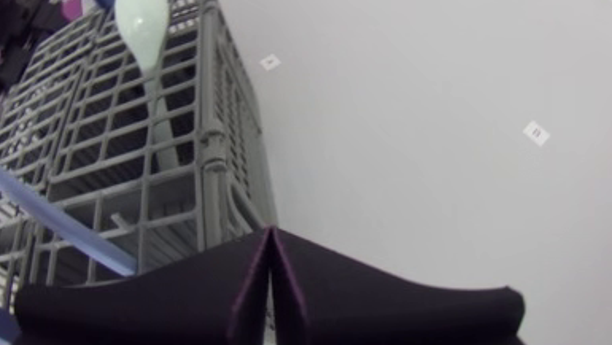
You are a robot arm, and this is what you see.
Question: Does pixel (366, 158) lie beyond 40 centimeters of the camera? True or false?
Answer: False.

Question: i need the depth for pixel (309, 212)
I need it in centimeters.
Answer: 22.9 centimeters.

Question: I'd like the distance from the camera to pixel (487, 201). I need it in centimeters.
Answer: 20.6 centimeters.

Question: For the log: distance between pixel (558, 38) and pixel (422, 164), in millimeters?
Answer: That's roughly 207 millimeters.

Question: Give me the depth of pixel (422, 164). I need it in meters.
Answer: Its depth is about 0.231 meters.

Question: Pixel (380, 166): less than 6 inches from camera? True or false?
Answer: False.

